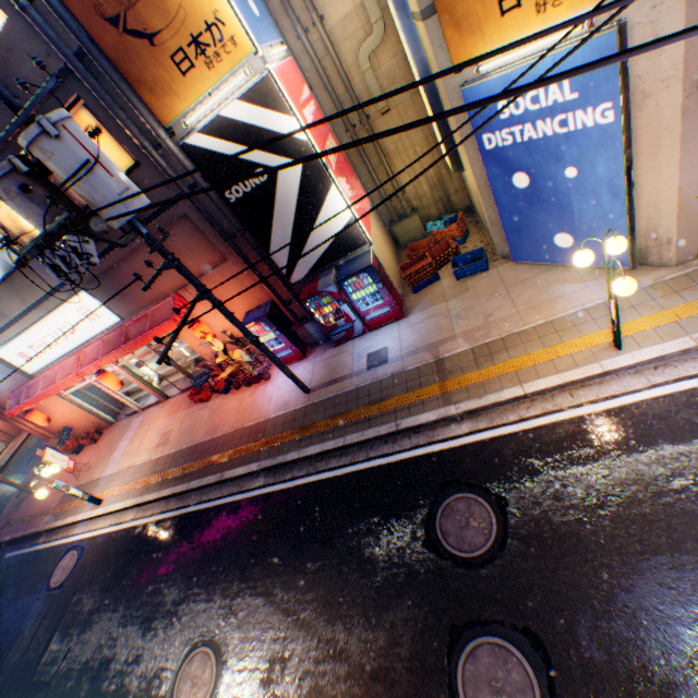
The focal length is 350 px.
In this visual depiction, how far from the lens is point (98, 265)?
18.5ft

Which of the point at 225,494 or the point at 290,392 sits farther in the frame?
the point at 290,392

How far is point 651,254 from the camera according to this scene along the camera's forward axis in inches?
277

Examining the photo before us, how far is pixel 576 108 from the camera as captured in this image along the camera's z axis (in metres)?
5.80

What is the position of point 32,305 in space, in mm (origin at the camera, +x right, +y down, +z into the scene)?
(-10624, -1445, 11703)

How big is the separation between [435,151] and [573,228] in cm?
569

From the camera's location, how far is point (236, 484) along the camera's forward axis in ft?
32.1

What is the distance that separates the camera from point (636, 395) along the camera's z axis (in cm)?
600

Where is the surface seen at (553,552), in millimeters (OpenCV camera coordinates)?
(3053, 3037, 5211)

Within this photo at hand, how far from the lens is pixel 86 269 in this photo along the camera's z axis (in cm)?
571

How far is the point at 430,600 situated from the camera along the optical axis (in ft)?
18.5

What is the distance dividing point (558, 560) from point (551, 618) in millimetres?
758

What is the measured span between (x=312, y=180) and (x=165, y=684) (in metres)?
11.3

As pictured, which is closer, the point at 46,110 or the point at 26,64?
the point at 26,64

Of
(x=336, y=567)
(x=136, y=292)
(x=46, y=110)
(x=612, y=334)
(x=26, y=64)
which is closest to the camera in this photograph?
(x=612, y=334)

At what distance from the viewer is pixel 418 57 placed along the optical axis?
27.0 feet

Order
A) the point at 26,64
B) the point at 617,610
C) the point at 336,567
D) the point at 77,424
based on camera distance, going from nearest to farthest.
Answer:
1. the point at 617,610
2. the point at 336,567
3. the point at 26,64
4. the point at 77,424

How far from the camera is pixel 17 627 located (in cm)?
1075

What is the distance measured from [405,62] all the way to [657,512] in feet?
38.3

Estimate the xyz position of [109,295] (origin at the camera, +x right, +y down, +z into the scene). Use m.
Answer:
(-7.97, -1.80, 11.62)

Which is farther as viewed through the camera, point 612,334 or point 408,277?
point 408,277

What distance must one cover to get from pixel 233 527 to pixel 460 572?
5.75m

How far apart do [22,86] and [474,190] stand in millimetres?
9126
